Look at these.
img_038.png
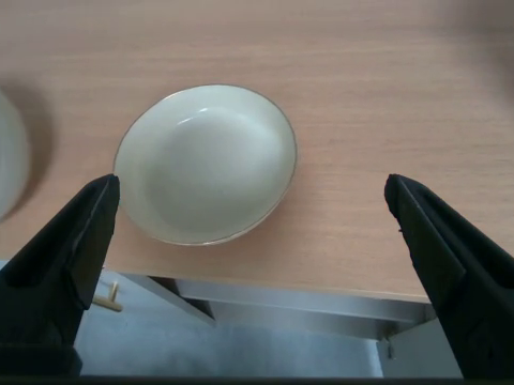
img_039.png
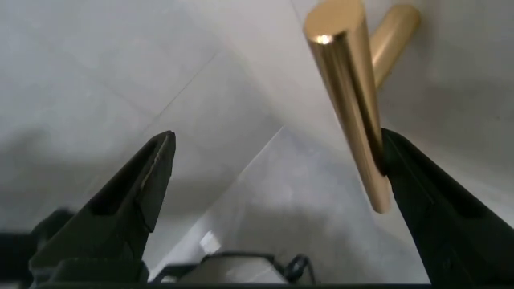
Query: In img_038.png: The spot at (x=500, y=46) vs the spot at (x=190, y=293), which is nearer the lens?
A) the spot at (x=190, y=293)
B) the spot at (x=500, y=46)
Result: B
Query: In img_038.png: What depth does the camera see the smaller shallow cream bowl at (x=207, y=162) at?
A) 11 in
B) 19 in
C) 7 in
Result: A
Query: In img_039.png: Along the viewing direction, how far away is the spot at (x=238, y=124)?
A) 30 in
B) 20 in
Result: A
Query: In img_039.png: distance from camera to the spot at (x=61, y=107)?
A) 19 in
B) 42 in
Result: A
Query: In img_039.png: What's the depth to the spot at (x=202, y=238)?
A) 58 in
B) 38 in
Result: B
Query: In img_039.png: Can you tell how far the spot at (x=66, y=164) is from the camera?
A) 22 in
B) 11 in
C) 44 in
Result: A
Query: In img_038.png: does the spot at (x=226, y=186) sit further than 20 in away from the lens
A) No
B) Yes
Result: A
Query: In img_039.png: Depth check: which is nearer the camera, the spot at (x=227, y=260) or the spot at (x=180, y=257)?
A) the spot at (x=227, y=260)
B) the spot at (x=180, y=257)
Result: A
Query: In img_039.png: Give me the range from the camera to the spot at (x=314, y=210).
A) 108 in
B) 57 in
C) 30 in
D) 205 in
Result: C
